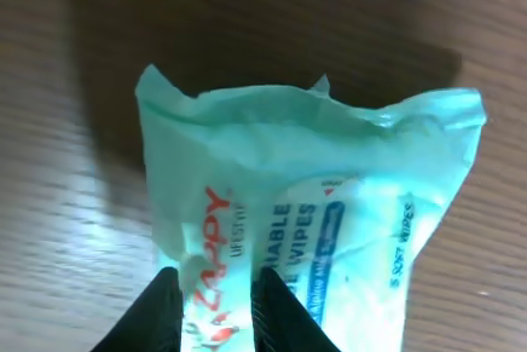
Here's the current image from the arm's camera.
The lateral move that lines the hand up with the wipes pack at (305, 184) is 2.2 cm right.
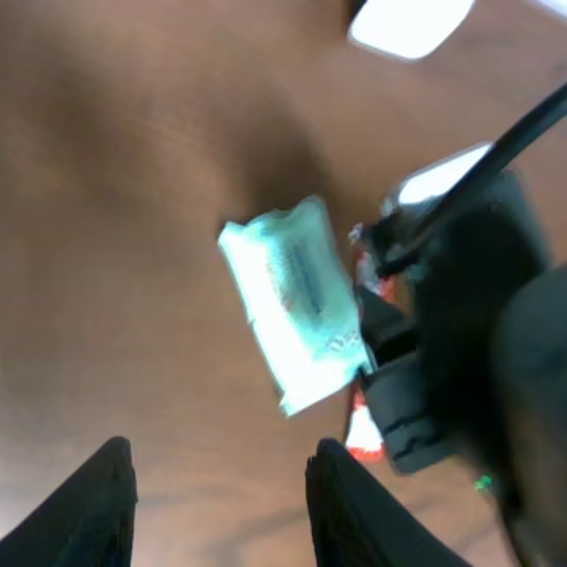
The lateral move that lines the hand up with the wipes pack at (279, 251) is 4.3 cm right.
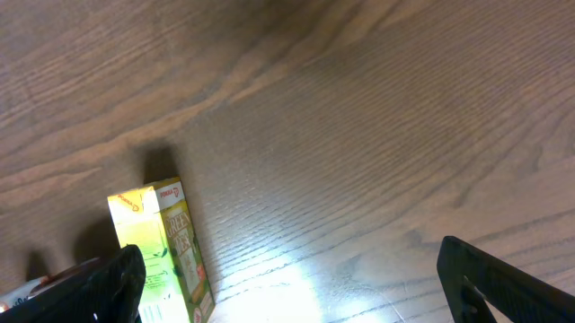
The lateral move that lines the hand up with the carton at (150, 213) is 10.3 cm left.
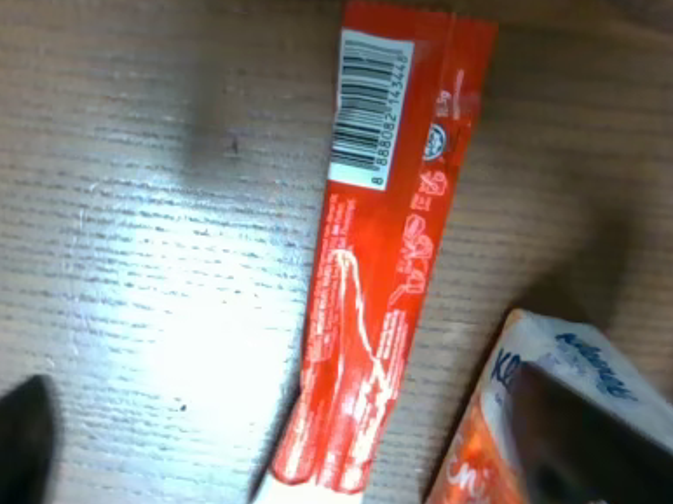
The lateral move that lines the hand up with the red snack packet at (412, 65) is 3.1 cm right.
